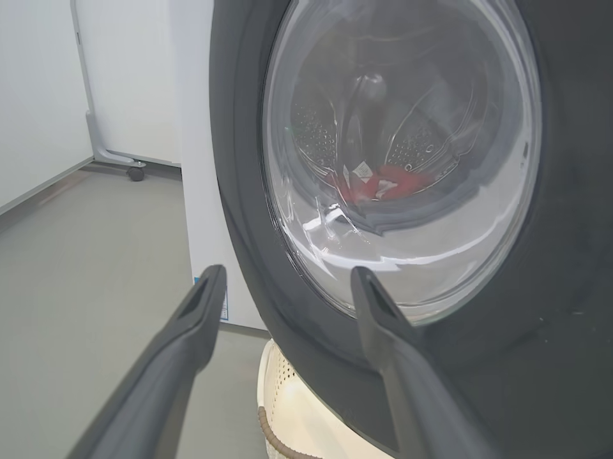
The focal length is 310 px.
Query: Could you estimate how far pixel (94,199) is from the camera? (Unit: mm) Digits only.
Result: 934
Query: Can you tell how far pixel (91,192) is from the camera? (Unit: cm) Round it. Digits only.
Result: 96
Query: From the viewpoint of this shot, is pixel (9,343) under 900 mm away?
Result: yes
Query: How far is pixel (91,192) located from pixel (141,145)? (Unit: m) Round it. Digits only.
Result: 0.22
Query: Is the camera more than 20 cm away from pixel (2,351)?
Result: yes
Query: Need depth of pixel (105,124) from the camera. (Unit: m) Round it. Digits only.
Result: 1.01
